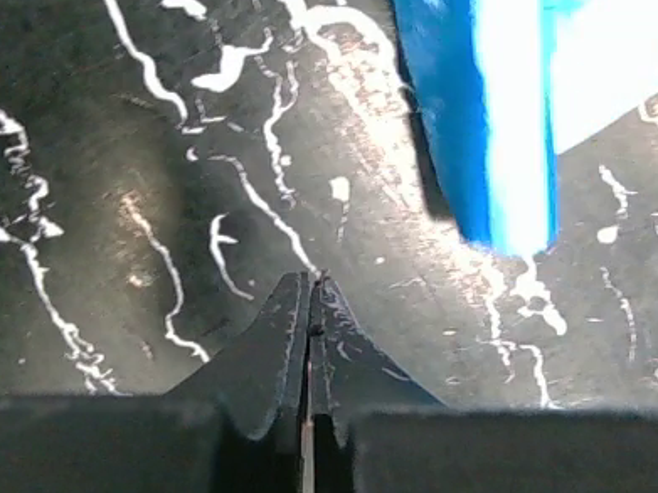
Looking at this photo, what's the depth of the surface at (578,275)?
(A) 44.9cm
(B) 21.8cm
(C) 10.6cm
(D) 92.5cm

B

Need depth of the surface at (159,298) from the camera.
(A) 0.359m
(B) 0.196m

B

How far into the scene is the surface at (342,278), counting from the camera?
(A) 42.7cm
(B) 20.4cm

B

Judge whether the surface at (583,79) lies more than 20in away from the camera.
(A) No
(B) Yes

A

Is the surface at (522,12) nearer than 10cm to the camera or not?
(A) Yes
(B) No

B

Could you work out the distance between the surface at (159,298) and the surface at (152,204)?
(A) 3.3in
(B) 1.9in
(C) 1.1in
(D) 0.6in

C

